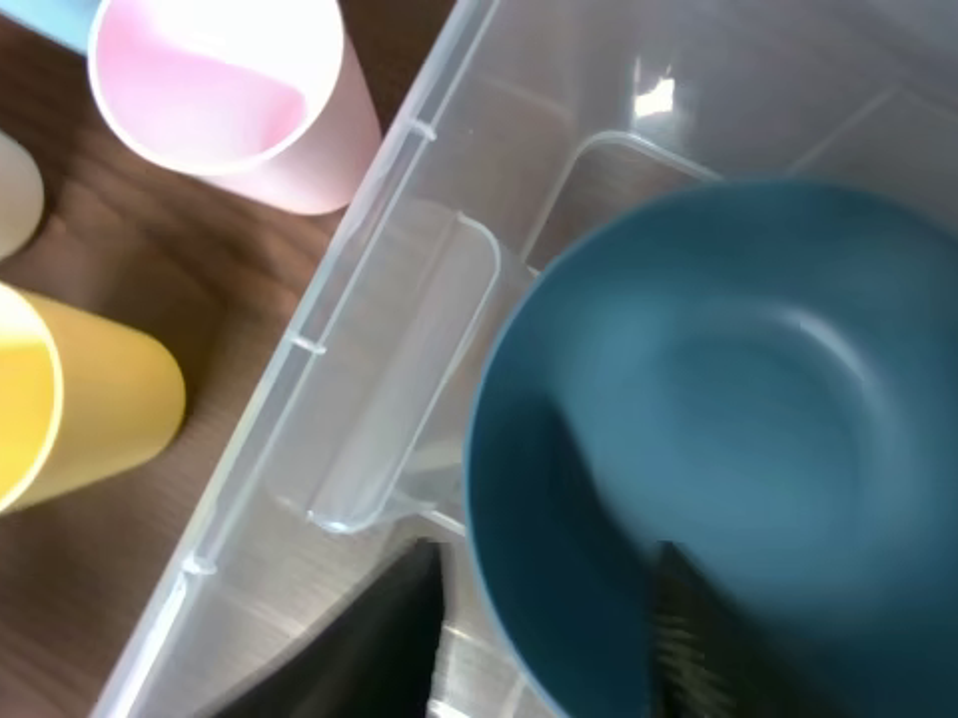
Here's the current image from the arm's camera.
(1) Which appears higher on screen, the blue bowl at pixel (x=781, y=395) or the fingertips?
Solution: the blue bowl at pixel (x=781, y=395)
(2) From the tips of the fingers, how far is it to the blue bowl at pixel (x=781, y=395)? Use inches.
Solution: 5.9 inches
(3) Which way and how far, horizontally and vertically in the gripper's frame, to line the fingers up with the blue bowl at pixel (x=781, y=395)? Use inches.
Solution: 3.2 inches to the right / 1.3 inches down
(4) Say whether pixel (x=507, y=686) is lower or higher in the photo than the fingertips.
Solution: lower
